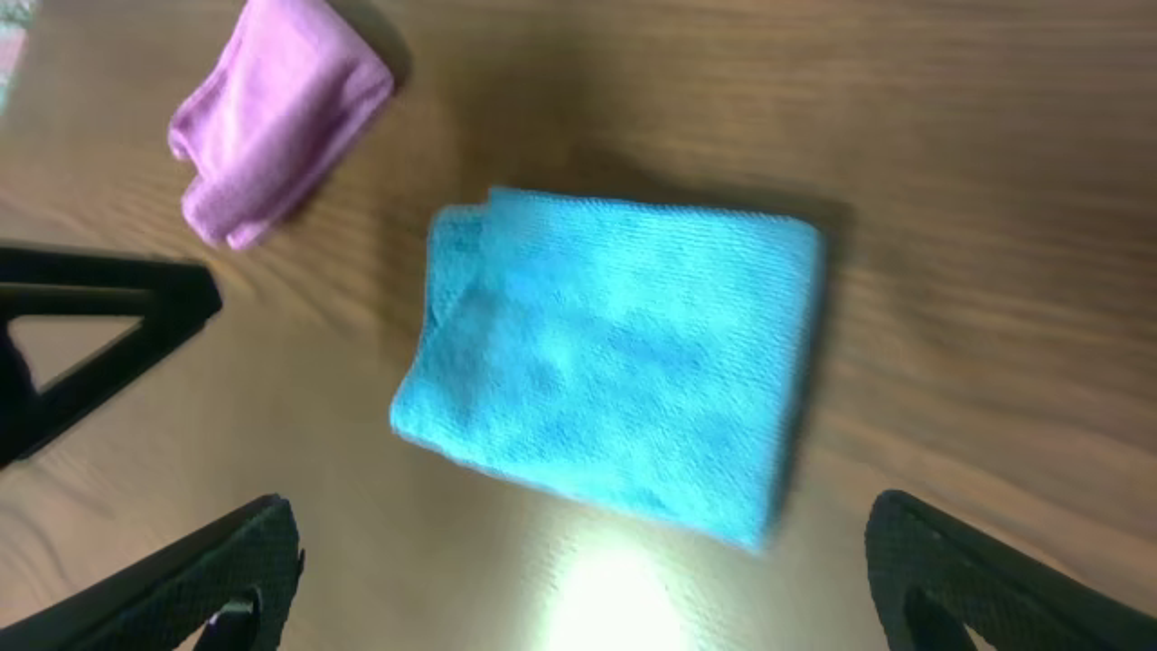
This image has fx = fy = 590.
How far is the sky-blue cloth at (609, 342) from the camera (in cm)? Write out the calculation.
Actual span ≈ 10.9 cm
Endpoints: (575, 499), (640, 205)
Span in pixels = √((640 − 575)² + (499 − 205)²) = 301 px
Depth = focal length × actual span / span in pixels = 590 × 10.9 / 301 = 21.4 cm
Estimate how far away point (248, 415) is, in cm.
36.0
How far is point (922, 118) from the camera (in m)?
0.213
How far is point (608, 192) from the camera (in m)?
0.268
